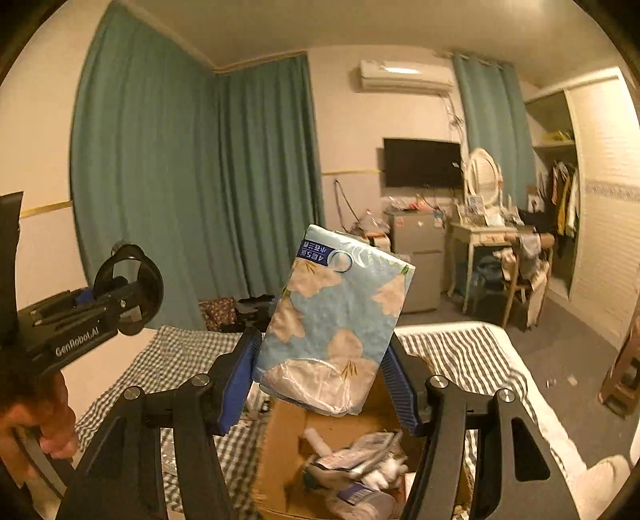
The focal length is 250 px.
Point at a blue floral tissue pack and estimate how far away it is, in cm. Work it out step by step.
Location: (336, 320)
Opposite edges: (277, 302), (388, 346)
Apparent span = √((388 - 277)² + (346 - 302)²) = 119 px
True span ≈ 4.8 cm
Distance from the camera = focal length · true span / apparent span = 250 · 4.8 / 119 = 10.1 cm
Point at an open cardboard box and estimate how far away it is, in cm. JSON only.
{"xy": [288, 448], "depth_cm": 29.6}
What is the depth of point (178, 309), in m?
1.364
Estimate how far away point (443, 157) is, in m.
1.758
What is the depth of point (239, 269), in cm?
226.7
